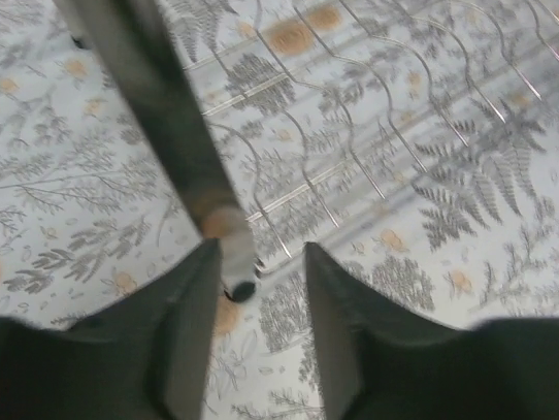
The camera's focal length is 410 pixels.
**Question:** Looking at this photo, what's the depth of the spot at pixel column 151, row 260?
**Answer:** Maybe 0.297 m.

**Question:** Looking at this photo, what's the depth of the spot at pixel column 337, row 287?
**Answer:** Maybe 0.098 m.

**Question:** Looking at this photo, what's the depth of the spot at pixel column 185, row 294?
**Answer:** Maybe 0.092 m.

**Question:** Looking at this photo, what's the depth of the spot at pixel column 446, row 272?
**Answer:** Maybe 0.312 m.

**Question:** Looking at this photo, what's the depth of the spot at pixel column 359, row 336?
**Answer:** Maybe 0.069 m.

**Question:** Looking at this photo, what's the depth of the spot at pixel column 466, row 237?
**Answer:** Maybe 0.321 m.

